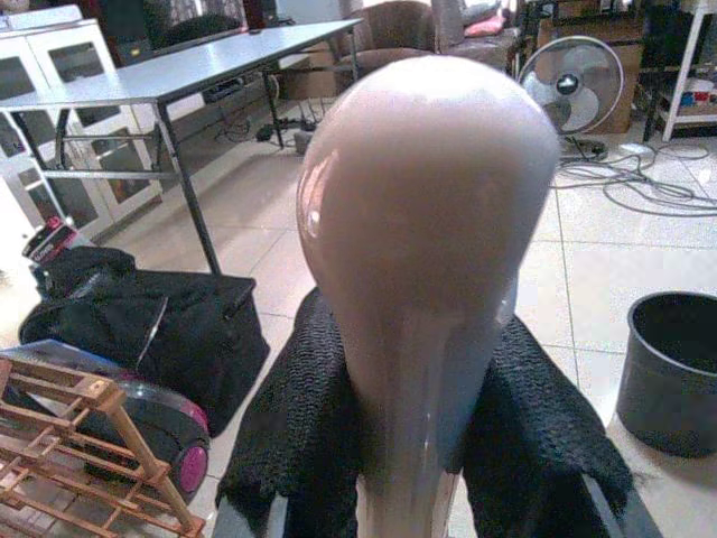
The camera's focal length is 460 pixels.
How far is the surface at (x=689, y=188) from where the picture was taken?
63.6 inches
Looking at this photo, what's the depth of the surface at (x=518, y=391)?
2.5 inches
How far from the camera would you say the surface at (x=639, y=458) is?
33.6 inches
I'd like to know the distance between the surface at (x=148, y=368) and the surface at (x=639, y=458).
37.0 inches
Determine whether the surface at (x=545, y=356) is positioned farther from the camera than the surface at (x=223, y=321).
nope
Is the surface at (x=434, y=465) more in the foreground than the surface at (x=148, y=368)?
yep
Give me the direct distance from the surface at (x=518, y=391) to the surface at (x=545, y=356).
0.6 inches
